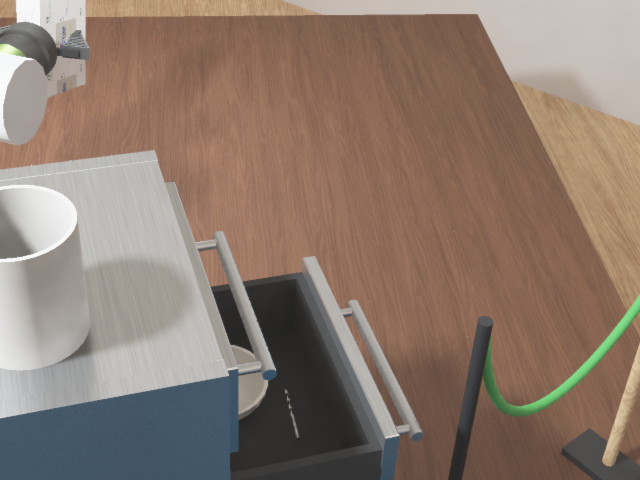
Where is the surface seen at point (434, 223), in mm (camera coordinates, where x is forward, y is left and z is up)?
(1705, -185, 27)

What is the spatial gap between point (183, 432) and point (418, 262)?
965mm

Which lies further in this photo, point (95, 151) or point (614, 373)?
point (95, 151)

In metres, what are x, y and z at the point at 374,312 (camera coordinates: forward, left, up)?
(1.530, -0.079, -0.105)

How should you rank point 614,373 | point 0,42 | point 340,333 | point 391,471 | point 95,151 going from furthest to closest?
point 95,151 > point 614,373 > point 0,42 > point 340,333 > point 391,471

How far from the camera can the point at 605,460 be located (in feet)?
4.272

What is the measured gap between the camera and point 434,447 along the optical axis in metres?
1.334

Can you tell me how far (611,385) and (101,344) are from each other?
0.927 meters

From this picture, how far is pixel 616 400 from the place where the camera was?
1413mm

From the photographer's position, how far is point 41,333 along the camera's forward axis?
25.88 inches

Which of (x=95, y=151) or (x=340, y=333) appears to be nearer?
(x=340, y=333)

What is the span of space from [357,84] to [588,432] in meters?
0.930

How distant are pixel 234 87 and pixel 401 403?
1237mm

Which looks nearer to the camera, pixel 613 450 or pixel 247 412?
pixel 247 412

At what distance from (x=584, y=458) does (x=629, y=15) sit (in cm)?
233.0

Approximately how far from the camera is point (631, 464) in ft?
4.291

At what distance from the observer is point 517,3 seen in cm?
352.9

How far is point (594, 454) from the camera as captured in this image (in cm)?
131.8

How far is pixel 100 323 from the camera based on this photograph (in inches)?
27.90

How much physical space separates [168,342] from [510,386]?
2.695 feet

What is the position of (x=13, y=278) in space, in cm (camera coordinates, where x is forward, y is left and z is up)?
(62.5, 18.2, -2.3)

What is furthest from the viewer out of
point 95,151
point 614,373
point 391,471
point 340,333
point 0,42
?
point 95,151

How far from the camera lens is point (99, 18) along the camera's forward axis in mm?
2215
